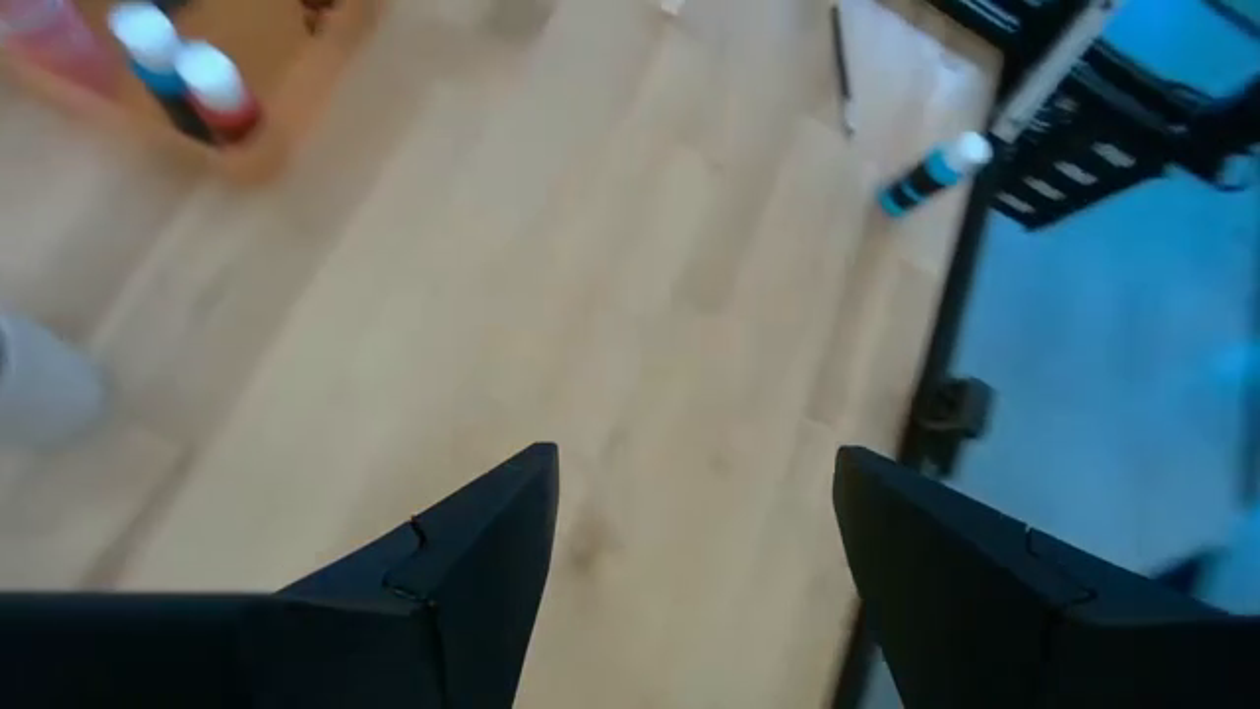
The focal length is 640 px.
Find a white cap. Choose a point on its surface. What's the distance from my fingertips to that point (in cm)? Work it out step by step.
Where the fingertips would meet: at (695, 472), depth ≈ 11.0 cm
White cap: at (203, 65), depth ≈ 35.0 cm
Forward = object depth − fingertip depth = 35.0 − 11.0 = 24.0 cm
Right of the fingertips ≈ -25.0 cm
Down from the fingertips ≈ -18.3 cm
Distance = √(forward² + right² + down²) = √(24.0² + (-25.0)² + (-18.3)²) = 39.2 cm
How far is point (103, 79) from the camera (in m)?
0.42
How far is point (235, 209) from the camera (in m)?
0.43
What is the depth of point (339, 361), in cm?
43.2
